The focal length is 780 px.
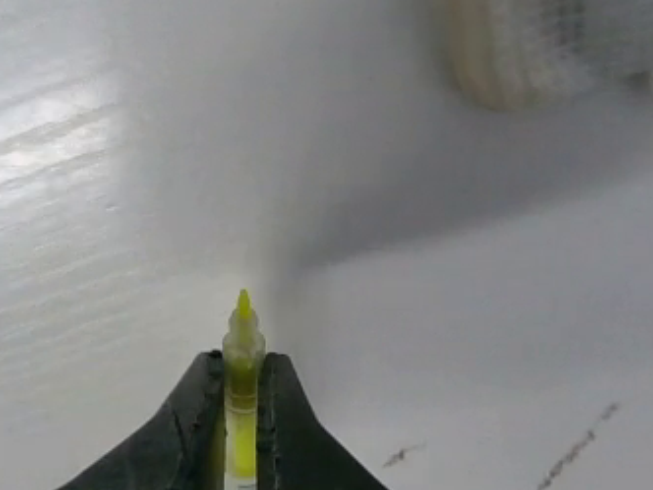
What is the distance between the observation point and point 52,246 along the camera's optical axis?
156 mm

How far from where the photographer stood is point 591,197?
168 mm

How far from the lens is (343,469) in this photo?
0.291ft

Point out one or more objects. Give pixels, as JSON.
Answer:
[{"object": "thin yellow pen", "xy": [244, 398]}]

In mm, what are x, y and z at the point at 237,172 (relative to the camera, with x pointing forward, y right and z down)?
(154, -18, -14)

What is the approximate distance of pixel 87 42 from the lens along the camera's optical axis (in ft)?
0.450

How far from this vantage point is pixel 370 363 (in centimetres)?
18.3

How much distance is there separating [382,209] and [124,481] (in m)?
0.092

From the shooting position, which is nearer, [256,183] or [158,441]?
[158,441]

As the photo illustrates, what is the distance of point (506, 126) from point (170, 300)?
3.10 inches

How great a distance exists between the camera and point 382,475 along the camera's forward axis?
203 millimetres

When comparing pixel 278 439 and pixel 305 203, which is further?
pixel 305 203

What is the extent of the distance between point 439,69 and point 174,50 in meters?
0.050

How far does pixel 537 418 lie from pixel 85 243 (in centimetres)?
12.1

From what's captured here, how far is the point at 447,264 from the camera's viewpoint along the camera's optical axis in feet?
0.564

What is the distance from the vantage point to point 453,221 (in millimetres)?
166

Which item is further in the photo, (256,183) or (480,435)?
(480,435)

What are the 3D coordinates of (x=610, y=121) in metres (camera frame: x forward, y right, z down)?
(0.160, 0.057, -0.025)
